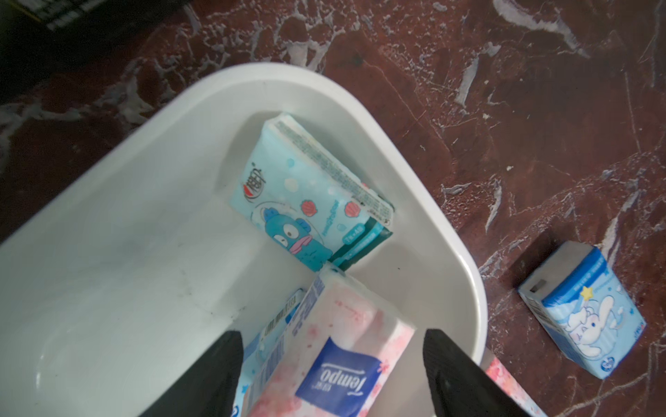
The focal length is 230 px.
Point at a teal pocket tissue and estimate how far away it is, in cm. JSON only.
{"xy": [299, 194], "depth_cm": 10.6}
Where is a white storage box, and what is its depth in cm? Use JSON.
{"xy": [137, 268], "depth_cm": 14.0}
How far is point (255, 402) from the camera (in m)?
0.10
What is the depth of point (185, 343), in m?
0.15
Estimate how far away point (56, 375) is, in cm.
13.8
